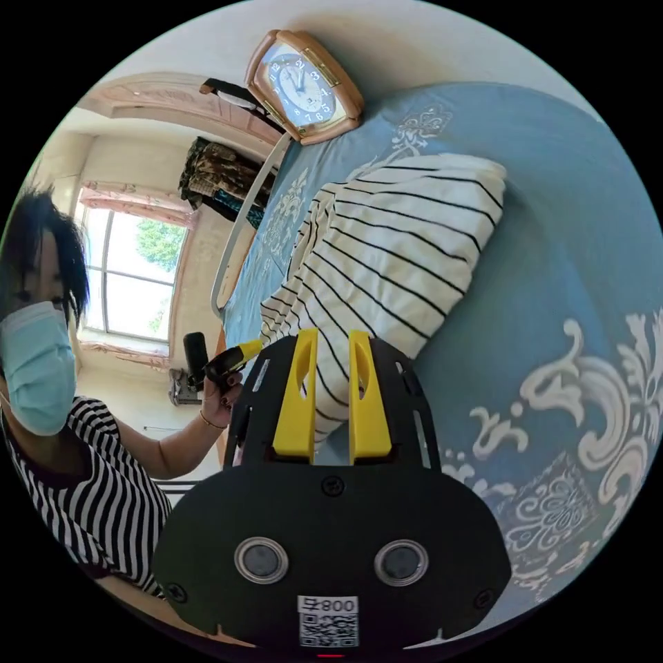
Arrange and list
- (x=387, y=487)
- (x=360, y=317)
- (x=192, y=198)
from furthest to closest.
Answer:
1. (x=192, y=198)
2. (x=360, y=317)
3. (x=387, y=487)

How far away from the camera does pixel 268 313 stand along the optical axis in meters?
0.393

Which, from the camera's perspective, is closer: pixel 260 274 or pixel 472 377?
pixel 472 377

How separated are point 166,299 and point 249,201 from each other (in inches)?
141.46

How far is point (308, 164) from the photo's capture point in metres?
0.514

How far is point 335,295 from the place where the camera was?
275 mm

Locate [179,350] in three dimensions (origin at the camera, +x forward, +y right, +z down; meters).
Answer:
(3.429, -3.366, 0.274)

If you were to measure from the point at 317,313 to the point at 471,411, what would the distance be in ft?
0.782

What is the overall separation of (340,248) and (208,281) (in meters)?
3.607

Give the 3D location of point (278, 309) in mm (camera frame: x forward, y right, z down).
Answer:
(382, -112, -57)

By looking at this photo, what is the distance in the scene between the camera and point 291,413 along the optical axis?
7.2cm

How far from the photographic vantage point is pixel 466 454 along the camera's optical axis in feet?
0.464

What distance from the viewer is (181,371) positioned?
11.922ft

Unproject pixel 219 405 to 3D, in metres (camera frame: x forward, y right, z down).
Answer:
(0.323, -0.220, 0.131)

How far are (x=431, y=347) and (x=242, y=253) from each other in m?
3.598

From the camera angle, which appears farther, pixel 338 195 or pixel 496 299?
pixel 338 195

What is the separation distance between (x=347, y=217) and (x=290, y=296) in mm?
177

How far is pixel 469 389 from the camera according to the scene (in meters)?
0.154

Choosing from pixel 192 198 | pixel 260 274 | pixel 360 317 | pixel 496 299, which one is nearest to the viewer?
pixel 496 299

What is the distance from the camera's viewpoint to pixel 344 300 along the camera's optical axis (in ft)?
0.861

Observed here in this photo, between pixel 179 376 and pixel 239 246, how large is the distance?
3.175 meters

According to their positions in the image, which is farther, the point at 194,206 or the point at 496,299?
the point at 194,206

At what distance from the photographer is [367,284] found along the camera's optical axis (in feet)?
0.780
